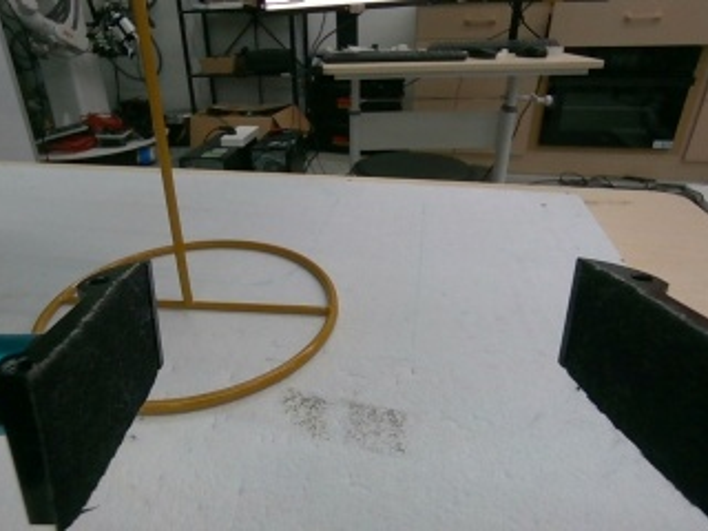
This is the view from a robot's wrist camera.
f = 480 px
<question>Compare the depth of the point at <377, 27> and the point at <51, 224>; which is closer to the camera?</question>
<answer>The point at <51, 224>.</answer>
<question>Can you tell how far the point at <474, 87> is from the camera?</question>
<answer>96.4 inches.</answer>
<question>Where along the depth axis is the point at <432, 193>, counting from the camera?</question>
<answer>16.9 inches.</answer>
